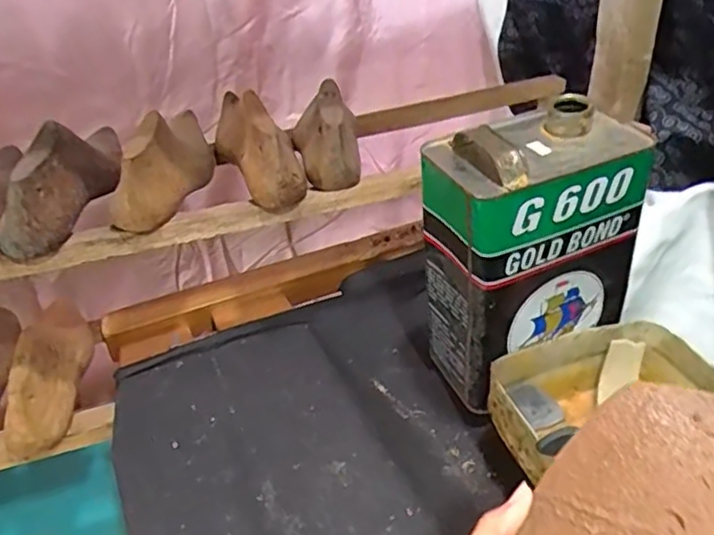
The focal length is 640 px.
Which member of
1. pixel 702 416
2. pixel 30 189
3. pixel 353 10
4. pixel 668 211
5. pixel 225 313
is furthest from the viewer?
pixel 353 10

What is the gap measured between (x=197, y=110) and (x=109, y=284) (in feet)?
1.070

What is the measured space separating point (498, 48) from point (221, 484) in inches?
28.59

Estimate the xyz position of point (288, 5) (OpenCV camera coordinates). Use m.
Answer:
(-0.111, -0.429, 1.041)

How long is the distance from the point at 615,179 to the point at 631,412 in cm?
24.3

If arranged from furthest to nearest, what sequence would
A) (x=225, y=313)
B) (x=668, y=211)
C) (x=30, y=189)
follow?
(x=225, y=313) > (x=668, y=211) > (x=30, y=189)

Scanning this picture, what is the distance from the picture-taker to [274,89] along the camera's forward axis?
1034 millimetres

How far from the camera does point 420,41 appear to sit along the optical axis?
1.058 metres

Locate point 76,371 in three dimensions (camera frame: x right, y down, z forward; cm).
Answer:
(-29.6, 11.0, 67.6)

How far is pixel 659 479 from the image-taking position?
0.925 feet

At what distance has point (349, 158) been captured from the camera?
0.586m

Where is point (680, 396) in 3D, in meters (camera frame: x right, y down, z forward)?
(0.152, 0.060, 0.297)

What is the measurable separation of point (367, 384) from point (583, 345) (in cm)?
21.6

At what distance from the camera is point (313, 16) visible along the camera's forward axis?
1.025 m

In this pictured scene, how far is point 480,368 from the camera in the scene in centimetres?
55.8

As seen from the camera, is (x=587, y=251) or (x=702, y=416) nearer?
(x=702, y=416)

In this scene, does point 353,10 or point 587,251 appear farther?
point 353,10

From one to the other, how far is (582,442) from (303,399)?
0.356 meters

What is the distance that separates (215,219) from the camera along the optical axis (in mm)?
573

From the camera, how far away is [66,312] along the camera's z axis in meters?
0.798

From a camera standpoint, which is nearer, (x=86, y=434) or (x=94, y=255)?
(x=94, y=255)

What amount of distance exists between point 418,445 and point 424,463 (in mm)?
25

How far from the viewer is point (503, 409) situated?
51.4cm
